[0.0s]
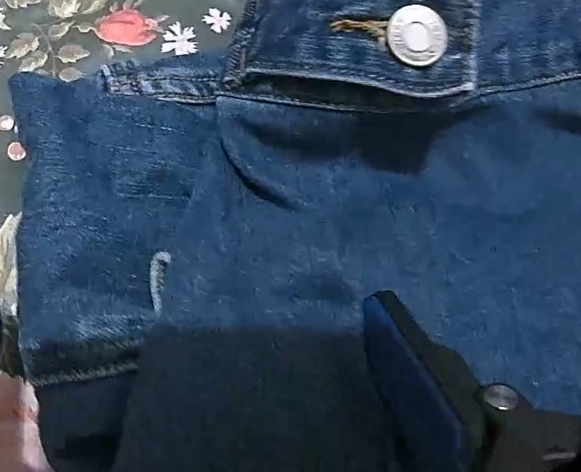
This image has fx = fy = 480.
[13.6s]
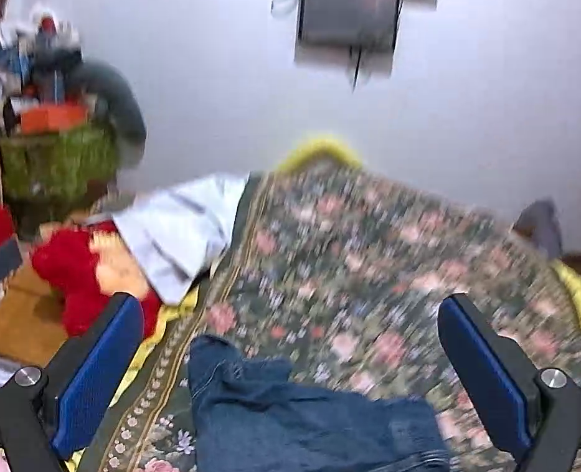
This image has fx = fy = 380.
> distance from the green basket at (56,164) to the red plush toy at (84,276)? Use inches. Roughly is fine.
40 inches
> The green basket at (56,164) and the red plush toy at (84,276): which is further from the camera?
the green basket
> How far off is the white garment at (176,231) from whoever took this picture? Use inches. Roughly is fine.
30 inches
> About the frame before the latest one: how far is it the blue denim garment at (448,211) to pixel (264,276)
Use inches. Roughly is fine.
2 inches
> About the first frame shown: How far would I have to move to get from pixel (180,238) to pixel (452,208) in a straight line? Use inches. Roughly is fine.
3 inches
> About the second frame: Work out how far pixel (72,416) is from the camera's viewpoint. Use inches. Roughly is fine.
3 inches
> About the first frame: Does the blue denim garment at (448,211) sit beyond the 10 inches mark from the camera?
no
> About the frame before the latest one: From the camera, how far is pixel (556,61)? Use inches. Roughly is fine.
6 inches
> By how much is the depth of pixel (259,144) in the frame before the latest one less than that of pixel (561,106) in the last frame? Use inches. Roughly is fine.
51 inches
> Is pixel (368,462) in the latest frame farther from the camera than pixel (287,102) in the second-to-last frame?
yes
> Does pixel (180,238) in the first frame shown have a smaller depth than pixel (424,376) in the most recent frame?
yes
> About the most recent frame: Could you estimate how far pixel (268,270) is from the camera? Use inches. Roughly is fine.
28 inches
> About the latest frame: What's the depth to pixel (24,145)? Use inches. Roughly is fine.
50 inches
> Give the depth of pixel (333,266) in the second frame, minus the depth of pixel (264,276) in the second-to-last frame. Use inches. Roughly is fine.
25 inches
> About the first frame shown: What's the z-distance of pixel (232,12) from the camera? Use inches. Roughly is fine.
7 inches
